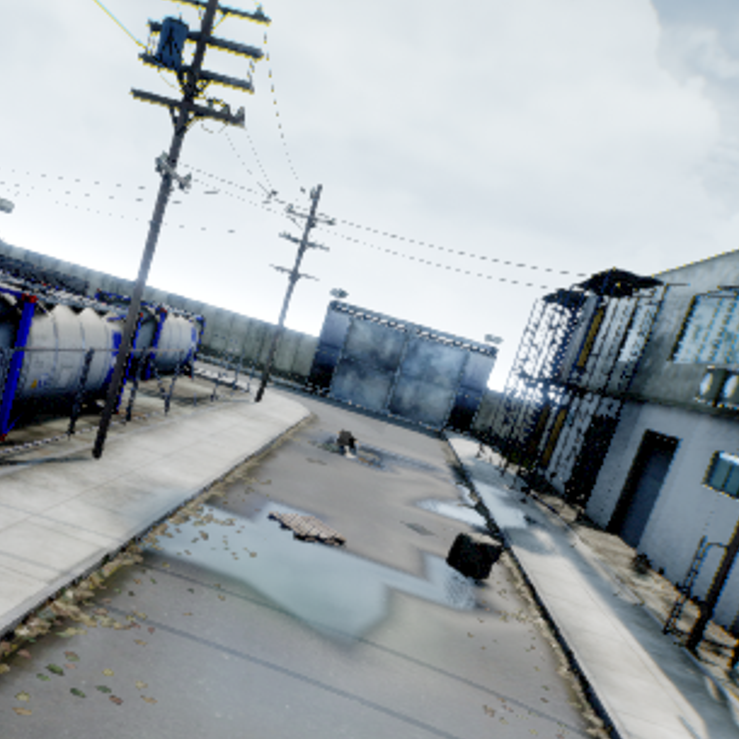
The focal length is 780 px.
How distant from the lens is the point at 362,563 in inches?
608

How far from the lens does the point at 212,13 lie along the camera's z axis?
15816mm

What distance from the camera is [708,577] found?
20.5 meters

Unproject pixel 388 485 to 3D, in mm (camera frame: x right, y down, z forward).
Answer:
(521, 3951, 25560)

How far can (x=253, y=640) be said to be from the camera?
9.97m

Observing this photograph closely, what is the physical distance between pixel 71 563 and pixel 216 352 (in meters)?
44.5

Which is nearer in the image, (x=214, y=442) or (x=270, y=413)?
(x=214, y=442)

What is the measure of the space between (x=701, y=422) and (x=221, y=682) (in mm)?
19817

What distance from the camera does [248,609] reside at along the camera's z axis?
1101 centimetres

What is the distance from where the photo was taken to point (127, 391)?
87.6ft

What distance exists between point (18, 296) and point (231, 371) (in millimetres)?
34737

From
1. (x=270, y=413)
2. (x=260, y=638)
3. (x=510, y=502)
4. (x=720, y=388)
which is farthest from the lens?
(x=270, y=413)

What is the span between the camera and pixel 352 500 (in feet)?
70.0

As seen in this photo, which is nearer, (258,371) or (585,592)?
(585,592)

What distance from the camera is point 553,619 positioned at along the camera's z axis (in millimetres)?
15204

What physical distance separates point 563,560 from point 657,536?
4.77 meters

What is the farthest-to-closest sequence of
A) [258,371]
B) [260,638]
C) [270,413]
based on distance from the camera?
[258,371]
[270,413]
[260,638]

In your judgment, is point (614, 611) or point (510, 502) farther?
point (510, 502)

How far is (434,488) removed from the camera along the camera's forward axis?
28.1 m

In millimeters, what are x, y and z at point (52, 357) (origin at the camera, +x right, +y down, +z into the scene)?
(-7067, -230, 16529)

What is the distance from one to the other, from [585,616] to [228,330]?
41.0 meters

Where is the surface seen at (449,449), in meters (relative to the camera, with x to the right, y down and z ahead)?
(4.12, 4.61, 43.04)

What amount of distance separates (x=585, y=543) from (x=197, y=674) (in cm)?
1885
